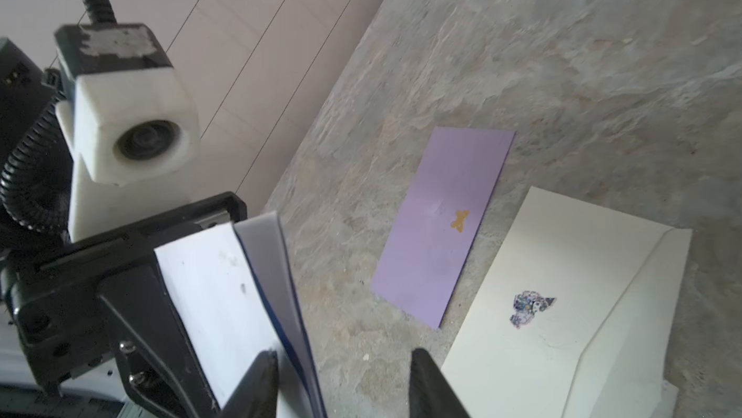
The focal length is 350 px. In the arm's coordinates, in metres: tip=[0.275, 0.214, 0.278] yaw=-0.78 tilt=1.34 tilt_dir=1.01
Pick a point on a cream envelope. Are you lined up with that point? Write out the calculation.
Cream envelope: at (554, 382)
Where the gripper would land if lowered straight down: (330, 371)
Error right in the picture ~ -0.010 m, after correcting for the viewing angle (in raw pixels, the point is right of the landing spot)
Error up in the picture ~ 0.052 m, after correcting for the viewing angle (in raw pixels, the point is below the landing spot)
Picture right, in the arm's axes = (cos(yaw), sin(yaw)) = (cos(-0.78), sin(-0.78)) = (0.711, -0.703)
Picture up, in the arm's axes = (-sin(yaw), cos(yaw)) = (0.703, 0.711)
Move = error right * picture right + error up * picture up = -0.010 * (0.711, -0.703) + 0.052 * (0.703, 0.711) = (0.029, 0.044) m
New position = tip + move = (0.275, 0.214) + (0.029, 0.044) = (0.304, 0.258) m
Distance to move = sqrt(0.029**2 + 0.044**2) = 0.053 m
Lined up (within 0.02 m)? 0.053 >= 0.02, so no
